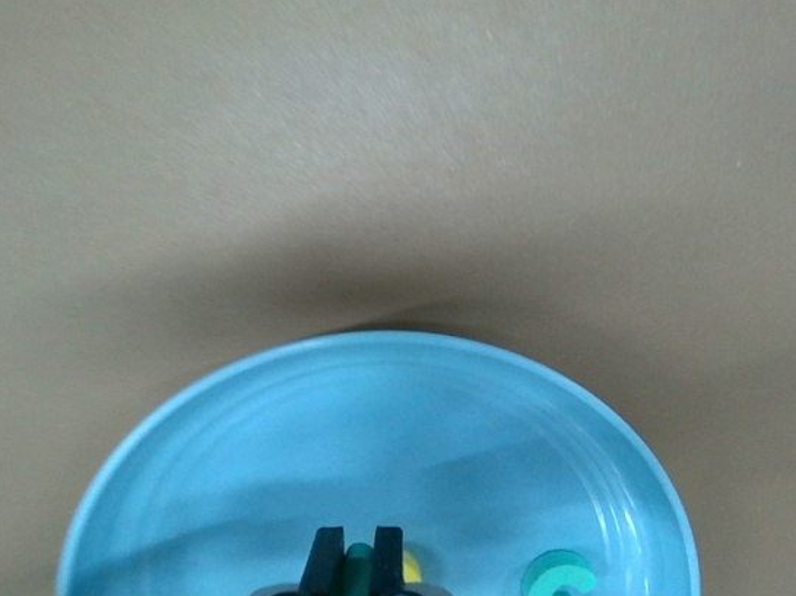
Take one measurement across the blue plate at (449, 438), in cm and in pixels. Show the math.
True span ≈ 17.4 cm
Edge pixels: (91, 486), (687, 519)
Apparent span = √((687 - 91)² + (519 - 486)²) = 597 px
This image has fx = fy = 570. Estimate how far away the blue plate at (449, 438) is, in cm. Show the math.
Distance = focal length · true span / apparent span = 570 · 17.4 / 597 = 16.6 cm
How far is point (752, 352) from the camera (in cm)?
18.1
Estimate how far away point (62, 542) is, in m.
0.190
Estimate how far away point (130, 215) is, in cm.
16.4
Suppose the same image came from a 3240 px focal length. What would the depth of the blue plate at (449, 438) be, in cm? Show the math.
Distance = focal length · true span / apparent span = 3240 · 17.4 / 597 = 94.4 cm
